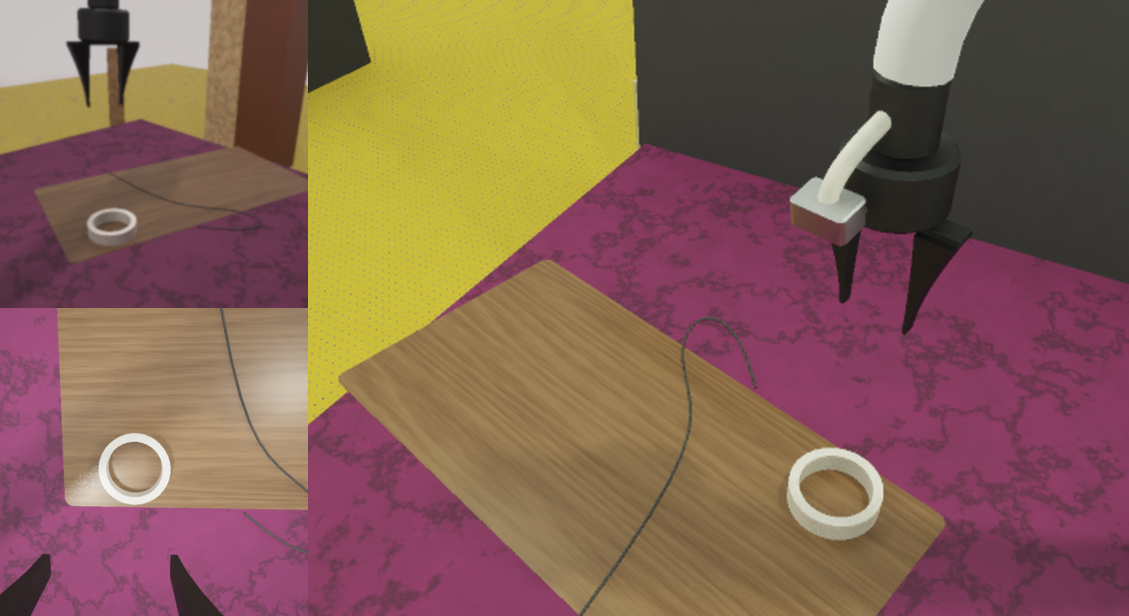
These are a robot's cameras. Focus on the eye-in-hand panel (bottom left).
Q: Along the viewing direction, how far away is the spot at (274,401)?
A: 37.3cm.
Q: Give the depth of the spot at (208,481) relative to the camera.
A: 38.7cm.
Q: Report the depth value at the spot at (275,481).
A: 39.1cm.
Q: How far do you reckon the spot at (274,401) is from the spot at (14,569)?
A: 45.2cm.
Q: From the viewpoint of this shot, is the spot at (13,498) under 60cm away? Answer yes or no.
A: Yes.
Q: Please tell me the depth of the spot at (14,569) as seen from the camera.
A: 39.8cm.
